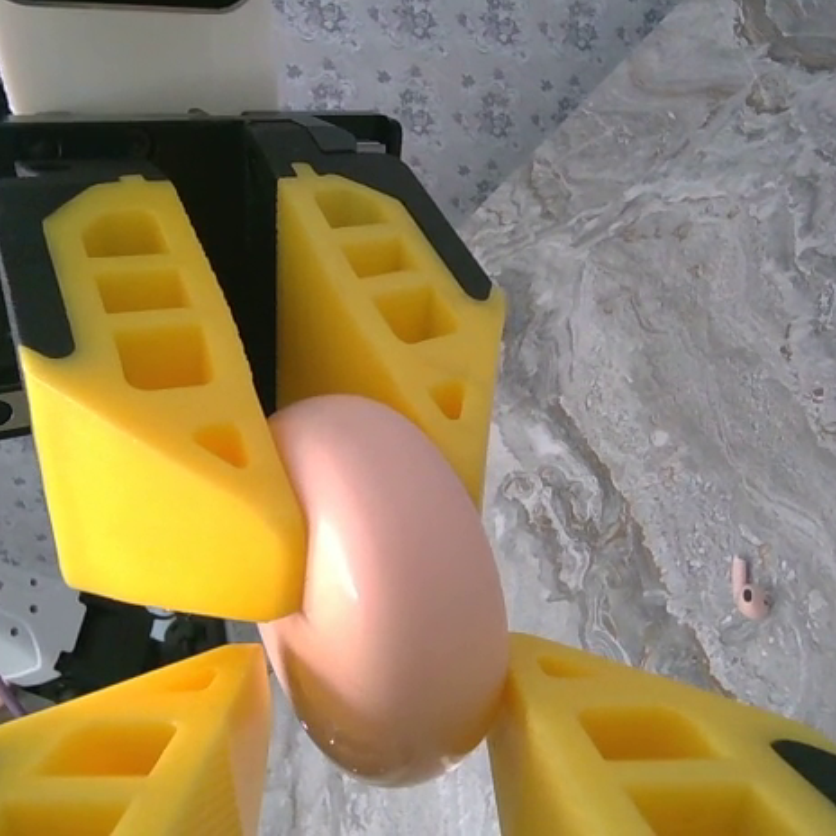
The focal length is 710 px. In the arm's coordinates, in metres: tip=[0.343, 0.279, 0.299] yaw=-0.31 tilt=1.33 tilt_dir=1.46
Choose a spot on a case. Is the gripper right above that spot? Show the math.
Case: at (390, 584)
Where the gripper would land: (374, 670)
Error right in the picture ~ 0.020 m
Error up in the picture ~ -0.005 m, ignoring height (the point only appears above the landing spot because of the viewpoint)
Picture right, in the arm's axes = (cos(yaw), sin(yaw)) = (cos(-0.31), sin(-0.31)) = (0.952, -0.305)
Picture up, in the arm's axes = (-sin(yaw), cos(yaw)) = (0.305, 0.952)
Move = error right * picture right + error up * picture up = 0.020 * (0.952, -0.305) + (-0.005) * (0.305, 0.952) = (0.018, -0.011) m
Target = tip + move = (0.343, 0.279) + (0.018, -0.011) = (0.361, 0.268) m
Length of the move = sqrt(0.018**2 + (-0.011)**2) = 0.021 m
Lined up (within 0.02 m)? 0.021 >= 0.02, so no
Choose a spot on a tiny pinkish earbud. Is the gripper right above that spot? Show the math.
Tiny pinkish earbud: at (752, 602)
Where the gripper would land: (374, 670)
Error right in the picture ~ 0.010 m
Error up in the picture ~ 0.125 m
Picture right, in the arm's axes = (cos(yaw), sin(yaw)) = (cos(-0.31), sin(-0.31)) = (0.952, -0.305)
Picture up, in the arm's axes = (-sin(yaw), cos(yaw)) = (0.305, 0.952)
Move = error right * picture right + error up * picture up = 0.010 * (0.952, -0.305) + 0.125 * (0.305, 0.952) = (0.048, 0.116) m
Target = tip + move = (0.343, 0.279) + (0.048, 0.116) = (0.391, 0.395) m
Length of the move = sqrt(0.048**2 + 0.116**2) = 0.126 m
Lined up (within 0.02 m)? 0.126 >= 0.02, so no
